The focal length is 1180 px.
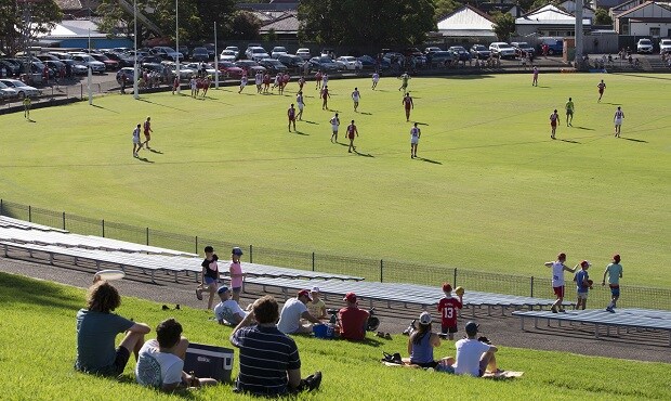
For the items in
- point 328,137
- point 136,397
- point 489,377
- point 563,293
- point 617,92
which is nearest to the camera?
point 136,397

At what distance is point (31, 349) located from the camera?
1393 centimetres

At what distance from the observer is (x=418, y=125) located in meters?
63.4

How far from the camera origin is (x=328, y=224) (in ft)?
124

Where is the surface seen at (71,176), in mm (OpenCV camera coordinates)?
(-10860, -1003, 48469)

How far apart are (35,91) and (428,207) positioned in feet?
143

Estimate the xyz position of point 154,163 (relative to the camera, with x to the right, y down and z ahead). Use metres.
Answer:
(-7.99, -1.65, 51.84)

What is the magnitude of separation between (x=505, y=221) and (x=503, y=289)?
9.65 m

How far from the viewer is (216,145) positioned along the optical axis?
187 ft

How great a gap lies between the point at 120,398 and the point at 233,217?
91.8ft

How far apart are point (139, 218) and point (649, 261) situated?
54.8 feet

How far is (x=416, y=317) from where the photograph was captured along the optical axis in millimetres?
23984

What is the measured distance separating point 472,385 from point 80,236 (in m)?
20.7

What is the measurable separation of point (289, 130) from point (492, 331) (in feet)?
129

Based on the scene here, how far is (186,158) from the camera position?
53.2 m

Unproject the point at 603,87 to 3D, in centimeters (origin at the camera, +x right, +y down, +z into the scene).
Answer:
(1621, -685, 7119)

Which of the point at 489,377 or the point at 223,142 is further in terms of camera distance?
the point at 223,142

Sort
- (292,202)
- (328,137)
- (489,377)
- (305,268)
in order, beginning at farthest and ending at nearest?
(328,137), (292,202), (305,268), (489,377)

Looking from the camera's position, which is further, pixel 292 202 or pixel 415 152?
pixel 415 152

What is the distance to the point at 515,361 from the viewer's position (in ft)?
60.5

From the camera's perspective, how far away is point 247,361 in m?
12.4

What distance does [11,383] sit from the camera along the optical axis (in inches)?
451

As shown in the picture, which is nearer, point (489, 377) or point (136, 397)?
point (136, 397)
